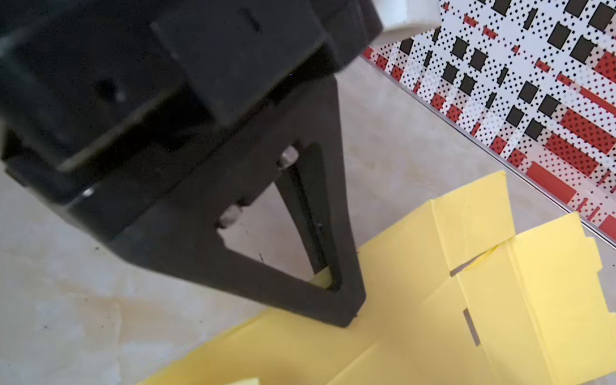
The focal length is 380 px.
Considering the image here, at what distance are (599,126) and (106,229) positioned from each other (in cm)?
50.6

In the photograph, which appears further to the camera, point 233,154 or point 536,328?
point 536,328

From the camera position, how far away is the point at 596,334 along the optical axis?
189 mm

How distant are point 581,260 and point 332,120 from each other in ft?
0.570

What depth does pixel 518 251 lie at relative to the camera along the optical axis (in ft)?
0.633

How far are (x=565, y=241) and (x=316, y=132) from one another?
0.547 ft

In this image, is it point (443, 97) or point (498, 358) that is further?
point (443, 97)

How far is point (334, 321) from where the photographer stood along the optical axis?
5.13 inches

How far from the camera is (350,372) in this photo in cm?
13.8

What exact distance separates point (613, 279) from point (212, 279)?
40.8 centimetres

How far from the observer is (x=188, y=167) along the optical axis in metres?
0.088

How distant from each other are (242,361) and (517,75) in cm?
48.3

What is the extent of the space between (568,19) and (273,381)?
47.3 centimetres

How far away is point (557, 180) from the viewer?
0.454 meters

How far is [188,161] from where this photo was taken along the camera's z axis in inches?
3.48

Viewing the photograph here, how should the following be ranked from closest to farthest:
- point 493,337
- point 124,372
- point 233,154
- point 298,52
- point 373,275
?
point 298,52 < point 233,154 < point 373,275 < point 493,337 < point 124,372

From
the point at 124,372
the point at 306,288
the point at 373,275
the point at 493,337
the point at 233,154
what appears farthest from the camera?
the point at 124,372

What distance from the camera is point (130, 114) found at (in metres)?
0.059

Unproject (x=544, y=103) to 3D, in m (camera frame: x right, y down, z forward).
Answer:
(0.298, -0.107, 0.442)

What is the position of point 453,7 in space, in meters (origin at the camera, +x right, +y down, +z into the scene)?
(0.193, -0.226, 0.496)

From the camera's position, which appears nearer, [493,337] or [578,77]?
[493,337]

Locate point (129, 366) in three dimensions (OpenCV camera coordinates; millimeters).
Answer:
(-93, 89, 224)

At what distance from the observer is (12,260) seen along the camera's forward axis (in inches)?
10.35
